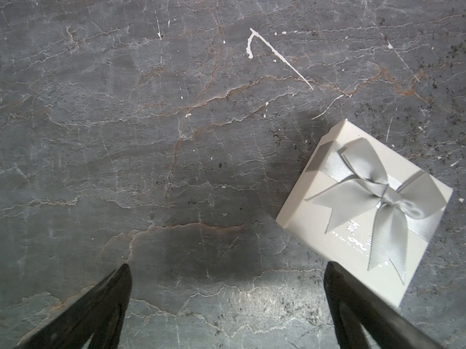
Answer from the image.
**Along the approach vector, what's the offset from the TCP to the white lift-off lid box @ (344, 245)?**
1.8 cm

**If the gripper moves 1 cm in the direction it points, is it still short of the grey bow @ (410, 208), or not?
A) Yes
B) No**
A

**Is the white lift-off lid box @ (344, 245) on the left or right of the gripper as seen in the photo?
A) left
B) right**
B

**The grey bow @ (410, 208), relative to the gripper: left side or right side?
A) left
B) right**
B

